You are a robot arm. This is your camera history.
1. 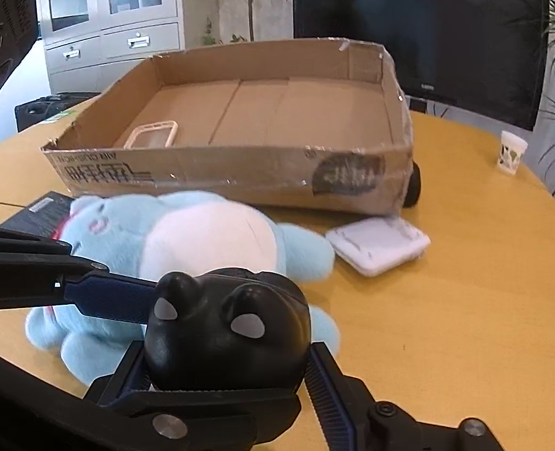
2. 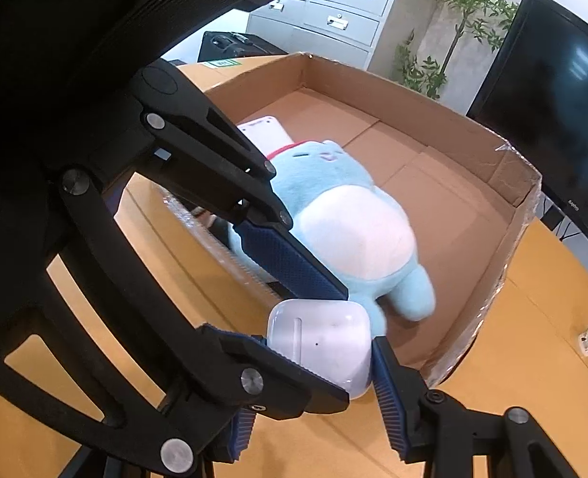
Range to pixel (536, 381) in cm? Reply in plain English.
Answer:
The distance between the camera and pixel (536, 381) comes out to 27.3 cm.
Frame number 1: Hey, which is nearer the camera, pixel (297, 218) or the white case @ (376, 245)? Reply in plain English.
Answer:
Between pixel (297, 218) and the white case @ (376, 245), the one that comes first in depth is the white case @ (376, 245).
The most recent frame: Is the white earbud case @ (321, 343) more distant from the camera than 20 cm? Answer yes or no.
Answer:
no
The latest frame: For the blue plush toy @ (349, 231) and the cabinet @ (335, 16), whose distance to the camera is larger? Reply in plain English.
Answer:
Between the blue plush toy @ (349, 231) and the cabinet @ (335, 16), the object deeper in the scene is the cabinet.
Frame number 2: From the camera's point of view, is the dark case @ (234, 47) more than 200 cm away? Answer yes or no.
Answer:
no
